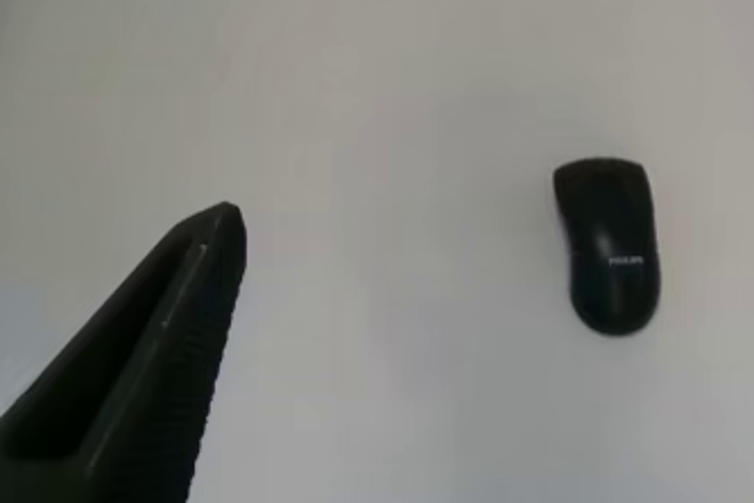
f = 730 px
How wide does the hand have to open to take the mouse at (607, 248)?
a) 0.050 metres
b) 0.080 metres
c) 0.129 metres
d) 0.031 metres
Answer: a
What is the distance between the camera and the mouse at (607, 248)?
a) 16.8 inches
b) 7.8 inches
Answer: a
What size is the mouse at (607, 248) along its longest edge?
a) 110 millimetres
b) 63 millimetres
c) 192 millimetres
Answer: a
